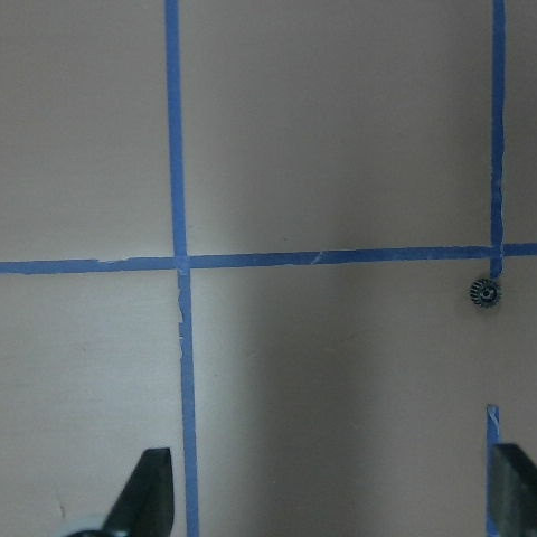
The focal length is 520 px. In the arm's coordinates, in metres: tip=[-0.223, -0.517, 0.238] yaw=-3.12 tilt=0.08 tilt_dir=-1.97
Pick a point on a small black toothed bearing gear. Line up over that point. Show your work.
Small black toothed bearing gear: pixel (483, 291)
Where the gripper would land: (295, 331)
Offset right in the image ≈ 0.147 m
Offset up in the image ≈ 0.029 m
Image right, in the arm's axes = (cos(yaw), sin(yaw)) = (cos(-3.12), sin(-3.12)) = (-1.000, -0.022)
Image up, in the arm's axes = (-sin(yaw), cos(yaw)) = (0.022, -1.000)
Move = offset right × image right + offset up × image up = 0.147 × (-1.000, -0.022) + 0.029 × (0.022, -1.000) = (-0.146, -0.032) m
New position = tip + move = (-0.223, -0.517) + (-0.146, -0.032) = (-0.369, -0.549) m
Distance to move = √((-0.146)² + (-0.032)²) = 0.149 m
Lined up to begin with (within 0.02 m)? 0.149 ≥ 0.02, so no
